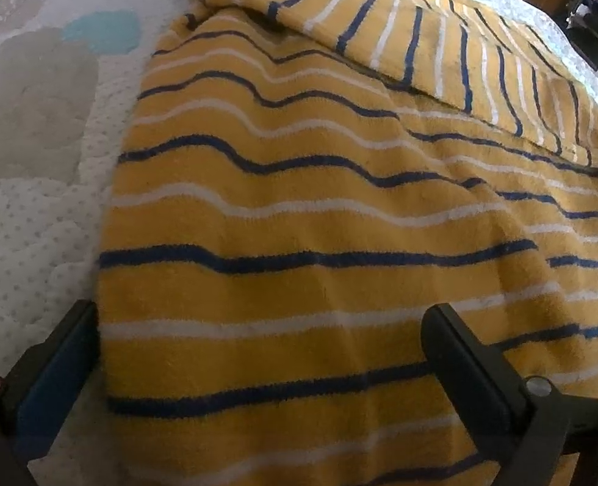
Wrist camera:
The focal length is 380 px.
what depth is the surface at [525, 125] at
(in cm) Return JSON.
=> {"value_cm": 21.2}
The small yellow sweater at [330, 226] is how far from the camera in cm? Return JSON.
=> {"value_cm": 12.6}
